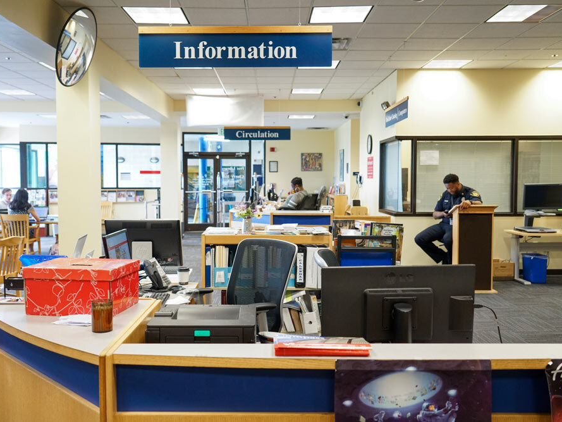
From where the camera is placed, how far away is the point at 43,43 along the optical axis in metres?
4.50

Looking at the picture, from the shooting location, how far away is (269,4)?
4729mm

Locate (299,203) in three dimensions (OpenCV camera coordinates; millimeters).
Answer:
(324, -135, 8388)

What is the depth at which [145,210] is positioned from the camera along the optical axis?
14005 mm

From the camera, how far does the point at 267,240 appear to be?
3204 millimetres

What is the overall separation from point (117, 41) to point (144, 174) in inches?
335

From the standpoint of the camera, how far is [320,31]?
3426 mm

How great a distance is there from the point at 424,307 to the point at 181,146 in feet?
39.1

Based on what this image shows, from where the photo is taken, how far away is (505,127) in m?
7.43

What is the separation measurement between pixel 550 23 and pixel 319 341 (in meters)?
5.38

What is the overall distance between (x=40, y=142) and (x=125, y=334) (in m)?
13.6

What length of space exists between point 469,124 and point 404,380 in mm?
6802

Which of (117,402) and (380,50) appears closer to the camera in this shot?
(117,402)

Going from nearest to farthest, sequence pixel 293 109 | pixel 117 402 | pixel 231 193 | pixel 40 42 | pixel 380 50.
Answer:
1. pixel 117 402
2. pixel 40 42
3. pixel 380 50
4. pixel 293 109
5. pixel 231 193

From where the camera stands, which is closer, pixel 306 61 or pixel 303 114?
pixel 306 61

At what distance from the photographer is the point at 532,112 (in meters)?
7.42

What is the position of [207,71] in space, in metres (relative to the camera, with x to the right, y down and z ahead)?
(-1.17, -2.21, 7.46)

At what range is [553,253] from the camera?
298 inches

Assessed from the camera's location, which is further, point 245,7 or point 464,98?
point 464,98

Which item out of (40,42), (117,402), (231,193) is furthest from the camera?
(231,193)

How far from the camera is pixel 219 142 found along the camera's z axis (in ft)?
44.6

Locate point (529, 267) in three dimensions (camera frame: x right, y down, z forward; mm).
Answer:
(3633, 823, 6999)

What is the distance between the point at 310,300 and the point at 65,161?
3397 mm
